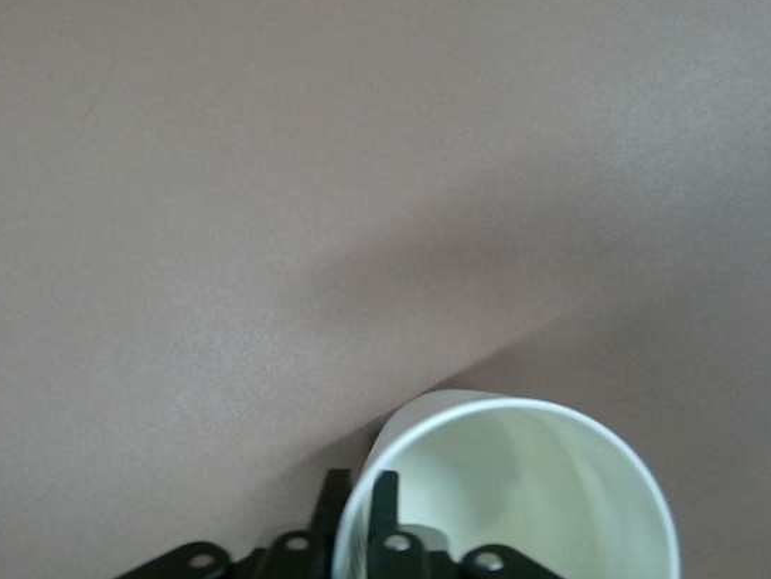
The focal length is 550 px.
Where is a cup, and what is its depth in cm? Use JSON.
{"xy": [526, 474], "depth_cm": 20.0}
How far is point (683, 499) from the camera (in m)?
0.200
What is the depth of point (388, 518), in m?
0.133
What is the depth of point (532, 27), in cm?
19.9
